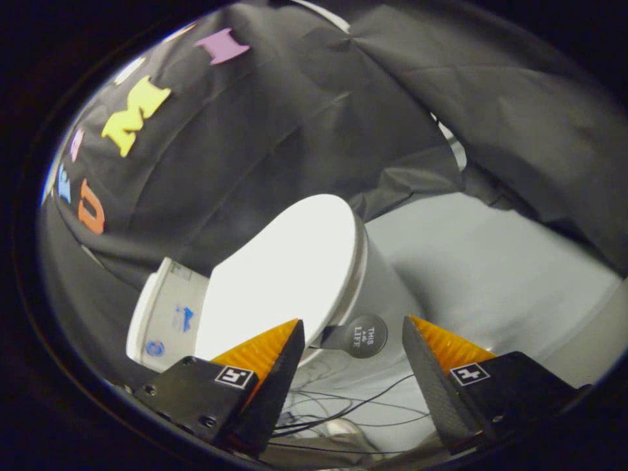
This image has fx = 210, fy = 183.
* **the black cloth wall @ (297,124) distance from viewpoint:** 30 in
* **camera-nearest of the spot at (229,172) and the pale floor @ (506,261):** The pale floor @ (506,261)
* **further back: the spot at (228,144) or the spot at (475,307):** The spot at (228,144)
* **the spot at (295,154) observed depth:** 34 in
